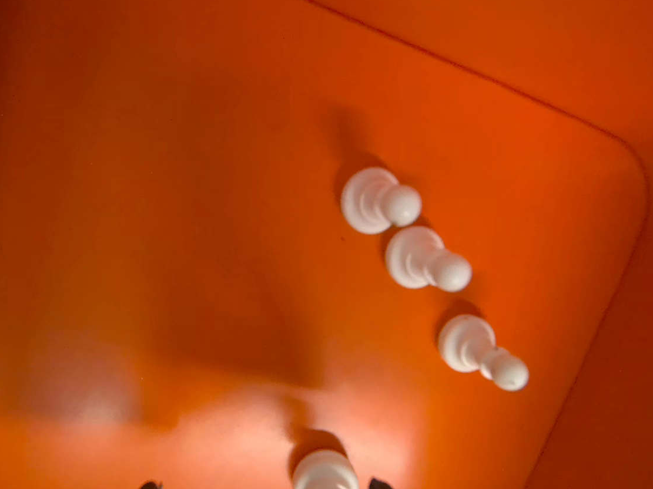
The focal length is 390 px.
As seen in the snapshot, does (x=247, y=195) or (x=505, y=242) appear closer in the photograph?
(x=247, y=195)

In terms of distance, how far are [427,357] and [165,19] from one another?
0.360ft

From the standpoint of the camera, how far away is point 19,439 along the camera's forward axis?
0.308ft

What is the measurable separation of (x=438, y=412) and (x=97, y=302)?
0.10m

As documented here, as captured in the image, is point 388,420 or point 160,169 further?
point 388,420

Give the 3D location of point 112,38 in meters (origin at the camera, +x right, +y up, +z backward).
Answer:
(-0.050, 0.044, -0.088)

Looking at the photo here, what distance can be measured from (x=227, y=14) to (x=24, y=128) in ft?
0.18

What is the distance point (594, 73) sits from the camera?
93 mm

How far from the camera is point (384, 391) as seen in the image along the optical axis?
4.74 inches

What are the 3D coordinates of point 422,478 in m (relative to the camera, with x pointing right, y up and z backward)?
(0.030, -0.071, -0.129)

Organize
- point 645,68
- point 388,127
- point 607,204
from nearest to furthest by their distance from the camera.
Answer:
point 645,68 < point 388,127 < point 607,204

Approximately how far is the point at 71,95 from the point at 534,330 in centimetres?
14.2

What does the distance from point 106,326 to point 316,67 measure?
0.08 meters

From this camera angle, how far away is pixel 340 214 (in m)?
0.11

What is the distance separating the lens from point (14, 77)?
0.274ft

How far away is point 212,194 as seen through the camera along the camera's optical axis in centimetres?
9.9

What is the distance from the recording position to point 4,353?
0.09 meters

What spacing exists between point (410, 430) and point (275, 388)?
45 millimetres

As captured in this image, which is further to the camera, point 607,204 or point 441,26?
point 607,204

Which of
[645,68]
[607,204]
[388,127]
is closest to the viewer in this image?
[645,68]

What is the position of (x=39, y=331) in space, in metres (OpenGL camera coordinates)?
(-0.075, -0.021, -0.092)

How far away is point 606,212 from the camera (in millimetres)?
129

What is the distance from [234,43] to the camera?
0.313 feet
